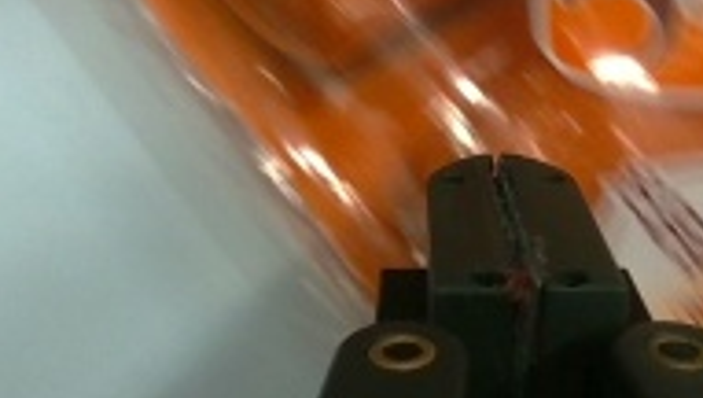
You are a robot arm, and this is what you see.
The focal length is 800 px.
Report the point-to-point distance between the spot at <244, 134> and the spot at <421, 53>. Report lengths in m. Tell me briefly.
Straight line: 0.029 meters.

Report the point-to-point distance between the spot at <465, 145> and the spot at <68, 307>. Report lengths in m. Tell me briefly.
Straight line: 0.065 meters.

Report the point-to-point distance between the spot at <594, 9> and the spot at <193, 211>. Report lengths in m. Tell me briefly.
Straight line: 0.072 meters.

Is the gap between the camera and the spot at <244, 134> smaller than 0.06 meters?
no

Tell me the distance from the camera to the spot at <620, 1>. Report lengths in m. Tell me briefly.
Roughly 0.126 meters.

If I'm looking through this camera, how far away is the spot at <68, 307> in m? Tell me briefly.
Somewhere near 0.125 meters.

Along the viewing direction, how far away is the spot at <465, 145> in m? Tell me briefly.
It's roughly 0.112 meters from the lens.

